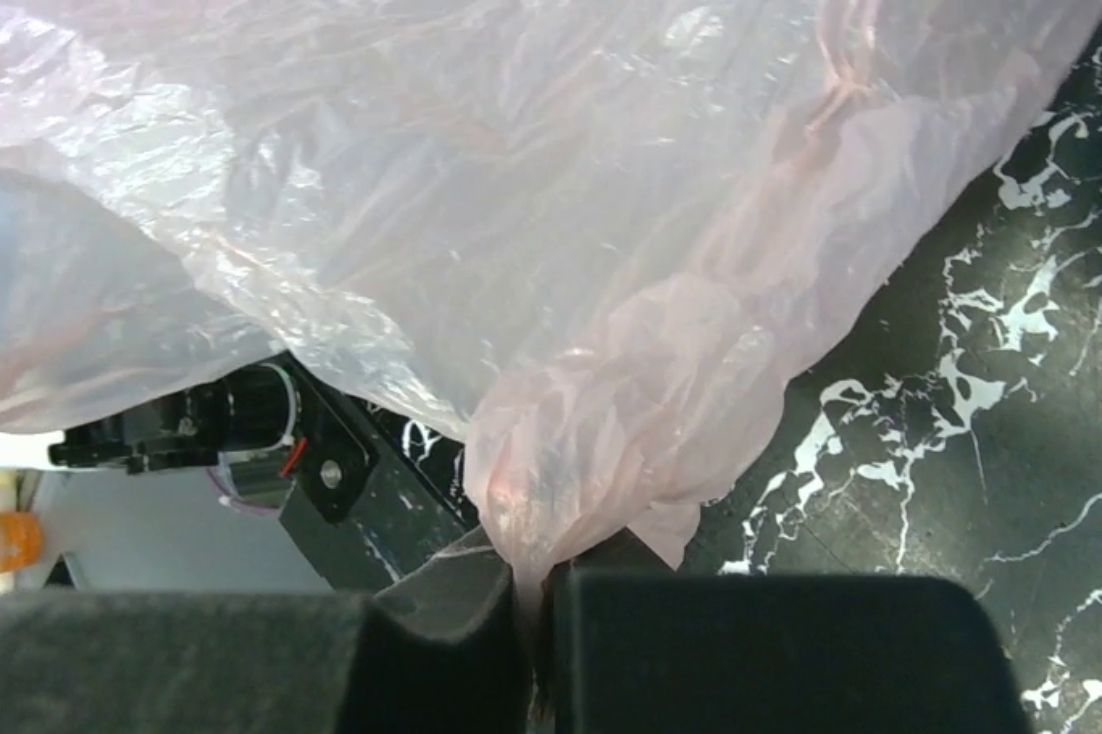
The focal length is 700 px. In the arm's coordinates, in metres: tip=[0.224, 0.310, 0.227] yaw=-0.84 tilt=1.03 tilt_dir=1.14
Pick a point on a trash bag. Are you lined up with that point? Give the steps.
Trash bag: pixel (559, 210)
Where the gripper would land if it went straight down: (816, 441)
Offset right in the picture ≈ -0.021 m
Offset up in the picture ≈ 0.068 m
Picture right, in the arm's axes = (cos(yaw), sin(yaw)) = (cos(-0.84), sin(-0.84)) = (0.667, -0.745)
Picture up, in the arm's axes = (-sin(yaw), cos(yaw)) = (0.745, 0.667)
Move = offset right × picture right + offset up × picture up = -0.021 × (0.667, -0.745) + 0.068 × (0.745, 0.667) = (0.037, 0.061) m
Target = tip + move = (0.224, 0.310) + (0.037, 0.061) = (0.261, 0.371) m
Length of the move = √(0.037² + 0.061²) = 0.071 m
Lined up (within 0.02 m)? 0.071 ≥ 0.02, so no
